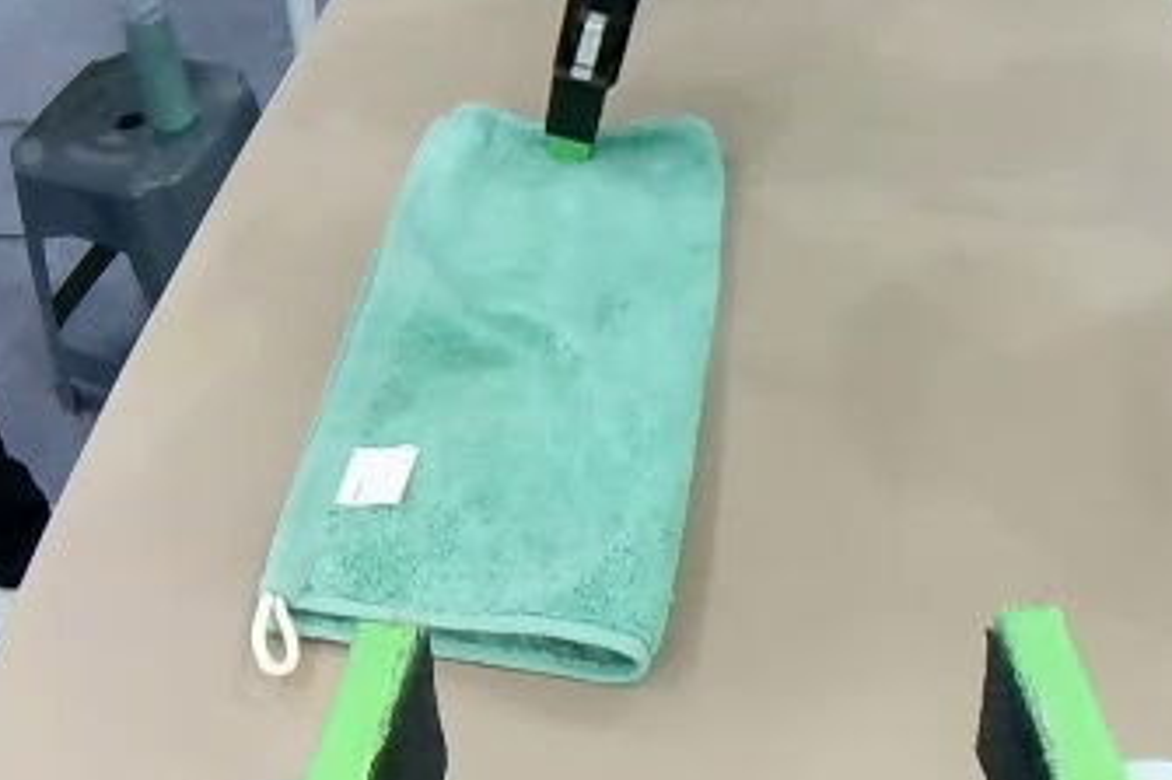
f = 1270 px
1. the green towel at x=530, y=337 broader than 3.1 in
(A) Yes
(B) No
A
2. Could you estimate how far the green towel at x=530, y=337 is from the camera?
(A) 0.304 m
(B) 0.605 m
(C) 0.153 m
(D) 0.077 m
B
